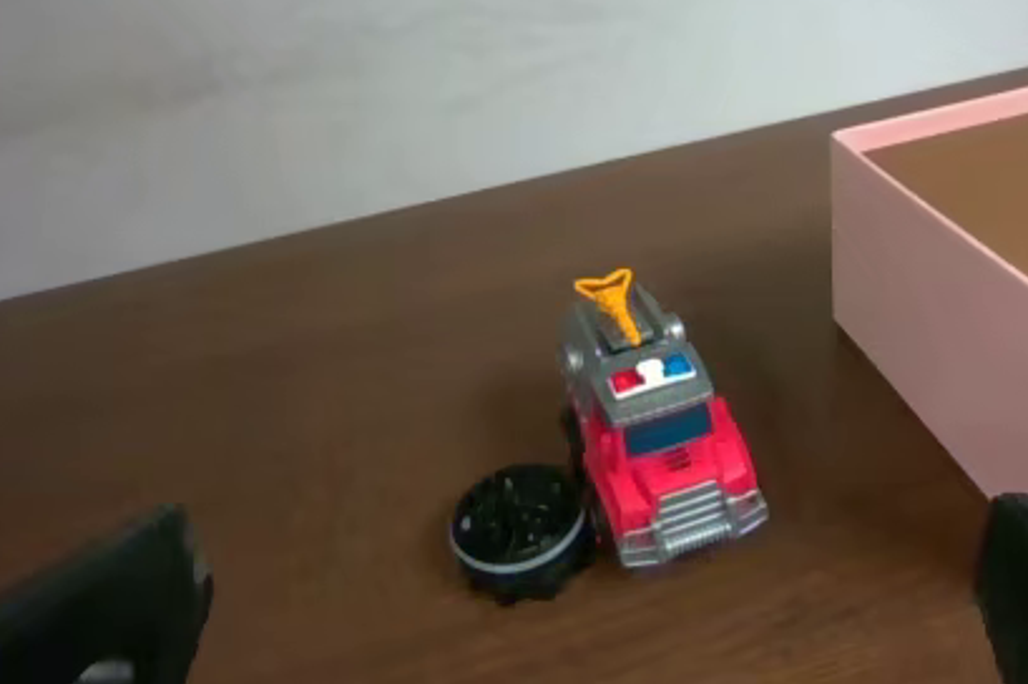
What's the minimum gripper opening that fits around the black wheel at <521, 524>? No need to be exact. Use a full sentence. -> Width-wise, the black wheel at <521, 524> comes in at 53 millimetres.
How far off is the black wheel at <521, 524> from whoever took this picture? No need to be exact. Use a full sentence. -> Measured from the camera, the black wheel at <521, 524> is 305 millimetres away.
